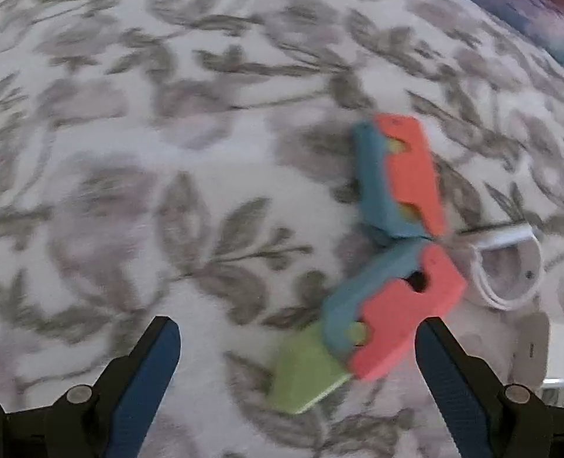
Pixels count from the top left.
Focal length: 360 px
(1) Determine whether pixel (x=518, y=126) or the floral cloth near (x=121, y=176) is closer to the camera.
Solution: the floral cloth near (x=121, y=176)
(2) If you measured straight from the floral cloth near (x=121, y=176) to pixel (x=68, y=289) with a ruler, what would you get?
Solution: approximately 6.5 centimeters
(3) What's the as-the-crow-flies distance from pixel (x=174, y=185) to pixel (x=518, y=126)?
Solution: approximately 24.2 centimeters
